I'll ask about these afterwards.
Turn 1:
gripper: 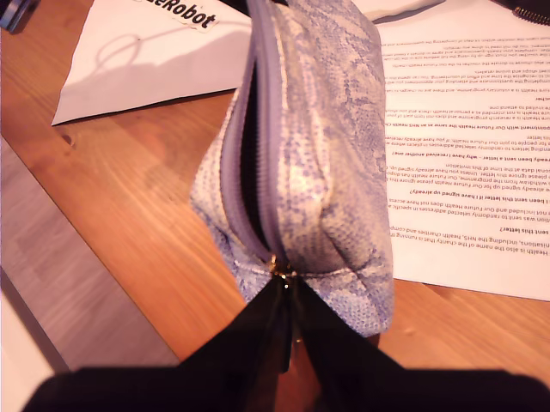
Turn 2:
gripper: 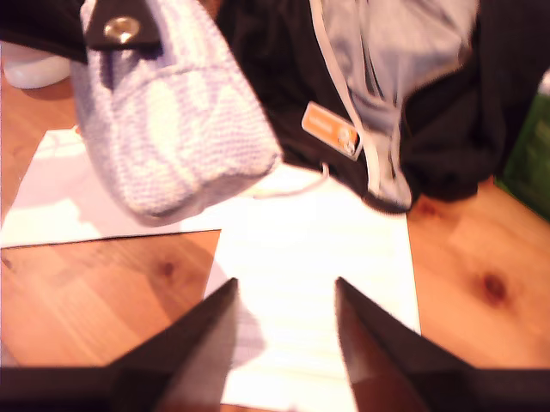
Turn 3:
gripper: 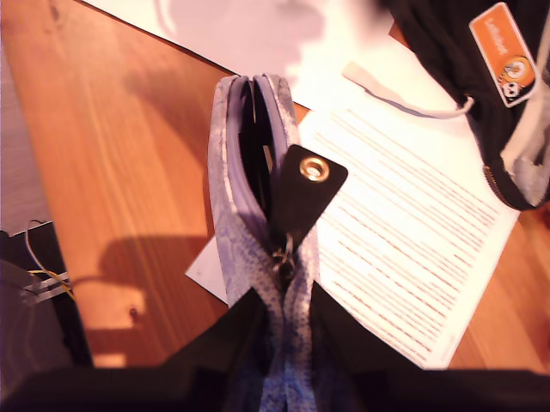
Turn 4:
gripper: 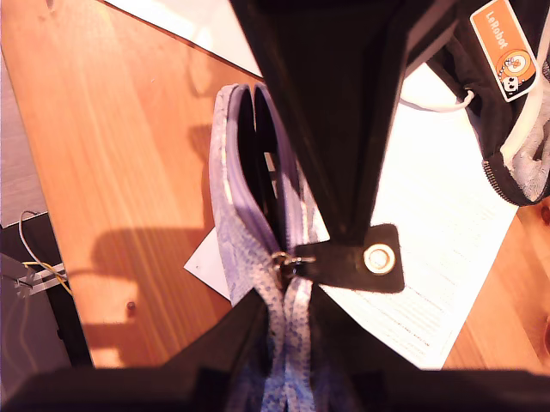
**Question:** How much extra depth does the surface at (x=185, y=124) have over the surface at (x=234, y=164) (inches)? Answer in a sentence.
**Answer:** The depth gap between the surface at (x=234, y=164) and the farther surface at (x=185, y=124) is 7.6 inches.

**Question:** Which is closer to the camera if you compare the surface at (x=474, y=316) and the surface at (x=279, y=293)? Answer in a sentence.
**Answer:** In the depth comparison of the surface at (x=474, y=316) and the surface at (x=279, y=293), the closer one is the surface at (x=279, y=293).

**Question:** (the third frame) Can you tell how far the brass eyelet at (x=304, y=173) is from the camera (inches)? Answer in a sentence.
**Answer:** The depth at the brass eyelet at (x=304, y=173) is 4.8 inches.

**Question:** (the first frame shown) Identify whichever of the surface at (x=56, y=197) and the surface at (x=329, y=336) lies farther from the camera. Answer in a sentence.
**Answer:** Between the surface at (x=56, y=197) and the surface at (x=329, y=336), the object deeper in the scene is the surface at (x=56, y=197).

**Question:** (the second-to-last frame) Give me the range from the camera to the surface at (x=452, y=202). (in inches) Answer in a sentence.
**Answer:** The surface at (x=452, y=202) has a depth from the camera of 13.8 inches.

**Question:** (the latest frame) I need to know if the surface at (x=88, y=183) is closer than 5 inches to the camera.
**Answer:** Nope

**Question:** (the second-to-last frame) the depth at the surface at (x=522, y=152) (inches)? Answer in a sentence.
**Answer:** The surface at (x=522, y=152) sits 14.2 inches from the camera.

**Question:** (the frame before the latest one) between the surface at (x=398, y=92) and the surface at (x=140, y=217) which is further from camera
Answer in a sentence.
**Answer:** Seen from the camera, of the surface at (x=398, y=92) and the surface at (x=140, y=217) the further one is the surface at (x=398, y=92).

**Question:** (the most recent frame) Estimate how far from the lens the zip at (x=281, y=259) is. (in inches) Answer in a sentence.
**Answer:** The image puts the zip at (x=281, y=259) at a depth of 4.4 inches.

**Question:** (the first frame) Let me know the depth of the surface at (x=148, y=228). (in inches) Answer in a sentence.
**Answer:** Judging by eye, the surface at (x=148, y=228) is 11.9 inches from the camera.

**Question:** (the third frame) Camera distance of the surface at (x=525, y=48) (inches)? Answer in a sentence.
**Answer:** The z-distance from the camera to the surface at (x=525, y=48) is 14.7 inches.

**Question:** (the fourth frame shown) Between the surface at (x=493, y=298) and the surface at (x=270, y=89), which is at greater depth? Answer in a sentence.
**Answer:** Between the surface at (x=493, y=298) and the surface at (x=270, y=89), the greater distance from the camera belongs to the surface at (x=493, y=298).

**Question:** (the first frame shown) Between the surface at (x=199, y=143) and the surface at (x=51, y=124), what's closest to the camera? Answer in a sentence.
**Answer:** Between the surface at (x=199, y=143) and the surface at (x=51, y=124), the one more in the foreground is the surface at (x=199, y=143).

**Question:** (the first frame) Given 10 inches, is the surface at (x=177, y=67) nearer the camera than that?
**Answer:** Nope

